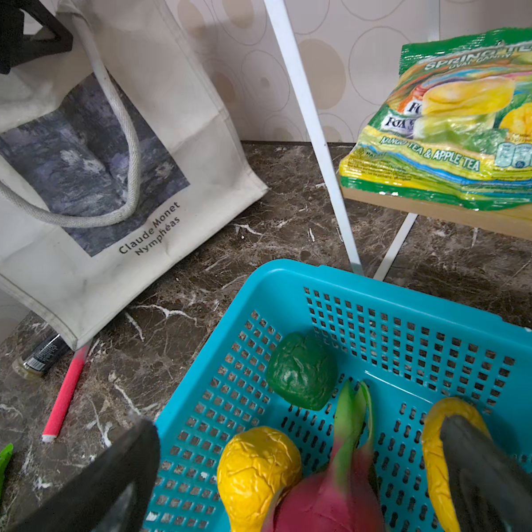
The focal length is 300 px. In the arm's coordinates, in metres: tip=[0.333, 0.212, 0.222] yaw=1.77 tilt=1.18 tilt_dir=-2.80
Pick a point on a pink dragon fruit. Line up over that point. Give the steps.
Pink dragon fruit: pixel (329, 502)
Spot straight below the gripper: (369, 484)
Gap right in the picture ≈ -0.022 m
Gap up in the picture ≈ -0.011 m
Picture right, in the arm's axes = (cos(yaw), sin(yaw)) = (cos(1.77), sin(1.77)) = (-0.198, 0.980)
Picture up, in the arm's axes = (-sin(yaw), cos(yaw)) = (-0.980, -0.198)
Move = gap right × picture right + gap up × picture up = -0.022 × (-0.198, 0.980) + (-0.011) × (-0.980, -0.198) = (0.015, -0.019) m
Goal = tip + move = (0.333, 0.212) + (0.015, -0.019) = (0.348, 0.193) m
Distance to move = √(0.015² + (-0.019)²) = 0.024 m
Lined up before the move (within 0.02 m)? 0.024 ≥ 0.02, so no
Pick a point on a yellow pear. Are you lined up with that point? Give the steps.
Yellow pear: pixel (258, 464)
Spot straight below the gripper: (369, 484)
Gap right in the picture ≈ -0.081 m
Gap up in the picture ≈ 0.013 m
Picture right, in the arm's axes = (cos(yaw), sin(yaw)) = (cos(1.77), sin(1.77)) = (-0.198, 0.980)
Picture up, in the arm's axes = (-sin(yaw), cos(yaw)) = (-0.980, -0.198)
Move = gap right × picture right + gap up × picture up = -0.081 × (-0.198, 0.980) + 0.013 × (-0.980, -0.198) = (0.003, -0.082) m
Goal = tip + move = (0.333, 0.212) + (0.003, -0.082) = (0.336, 0.130) m
Distance to move = √(0.003² + (-0.082)²) = 0.082 m
Lined up (within 0.02 m)? 0.082 ≥ 0.02, so no
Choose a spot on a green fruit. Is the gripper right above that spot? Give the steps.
Green fruit: pixel (302, 375)
Spot straight below the gripper: (369, 484)
Gap right in the picture ≈ -0.044 m
Gap up in the picture ≈ 0.072 m
Picture right, in the arm's axes = (cos(yaw), sin(yaw)) = (cos(1.77), sin(1.77)) = (-0.198, 0.980)
Picture up, in the arm's axes = (-sin(yaw), cos(yaw)) = (-0.980, -0.198)
Move = gap right × picture right + gap up × picture up = -0.044 × (-0.198, 0.980) + 0.072 × (-0.980, -0.198) = (-0.062, -0.057) m
Goal = tip + move = (0.333, 0.212) + (-0.062, -0.057) = (0.271, 0.155) m
Distance to move = √((-0.062)² + (-0.057)²) = 0.084 m
Lined up (within 0.02 m)? 0.084 ≥ 0.02, so no
